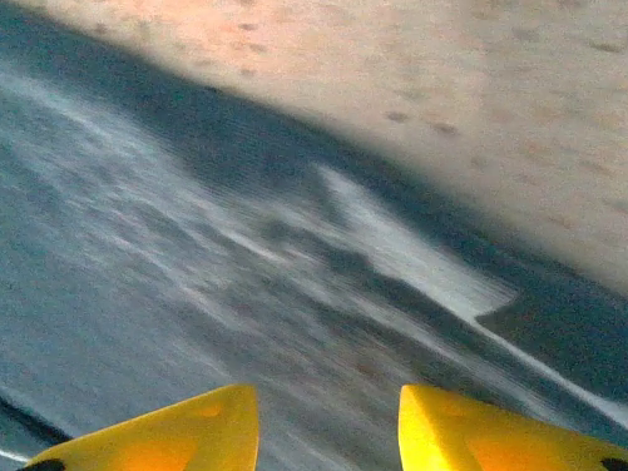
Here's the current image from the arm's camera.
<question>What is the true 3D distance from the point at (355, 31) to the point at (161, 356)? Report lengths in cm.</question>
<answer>9.4 centimetres</answer>
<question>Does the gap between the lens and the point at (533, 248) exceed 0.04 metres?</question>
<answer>yes</answer>
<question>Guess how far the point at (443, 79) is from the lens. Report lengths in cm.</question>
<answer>7.8 centimetres</answer>
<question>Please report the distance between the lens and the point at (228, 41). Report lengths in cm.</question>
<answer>9.0 centimetres</answer>
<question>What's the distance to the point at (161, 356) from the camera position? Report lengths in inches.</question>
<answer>5.1 inches</answer>
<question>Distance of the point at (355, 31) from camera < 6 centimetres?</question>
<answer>no</answer>
